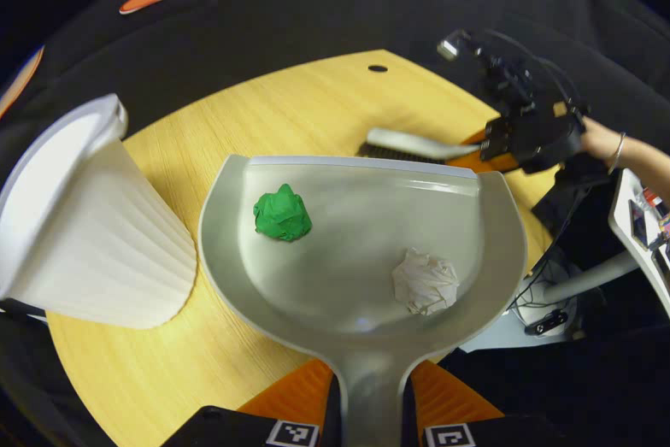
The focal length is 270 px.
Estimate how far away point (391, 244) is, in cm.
17.3
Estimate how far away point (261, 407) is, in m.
0.08
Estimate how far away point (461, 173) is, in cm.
18.0
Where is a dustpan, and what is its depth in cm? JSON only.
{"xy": [355, 248], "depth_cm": 17.2}
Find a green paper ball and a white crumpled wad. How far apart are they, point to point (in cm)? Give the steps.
Green paper ball: at (282, 214), depth ≈ 15.8 cm
White crumpled wad: at (426, 280), depth ≈ 16.0 cm
Difference in the image plane ≈ 9.7 cm
Depth difference = 16.0 - 15.8 = 0.2 cm
Distance = √(difference in the image plane² + depth difference²) = √(9.7² + 0.2²) = 9.7 cm
